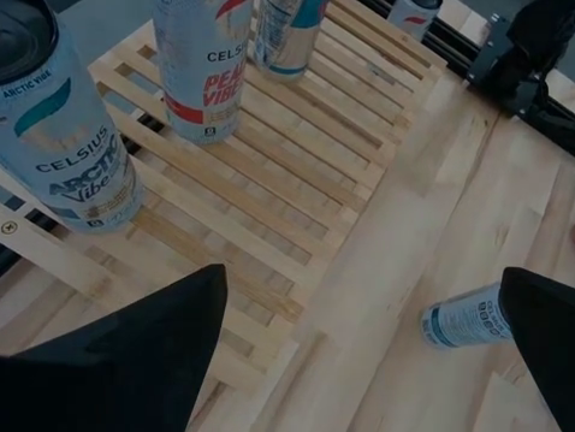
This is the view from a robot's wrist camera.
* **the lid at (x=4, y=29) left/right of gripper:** left
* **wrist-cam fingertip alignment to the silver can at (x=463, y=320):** 0.119m to the right, then 0.182m down
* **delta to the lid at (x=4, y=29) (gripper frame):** 0.135m to the left, then 0.073m up, then 0.062m forward
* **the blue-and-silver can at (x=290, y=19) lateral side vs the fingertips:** left
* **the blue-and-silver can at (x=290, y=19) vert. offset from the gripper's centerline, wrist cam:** 0.098m up
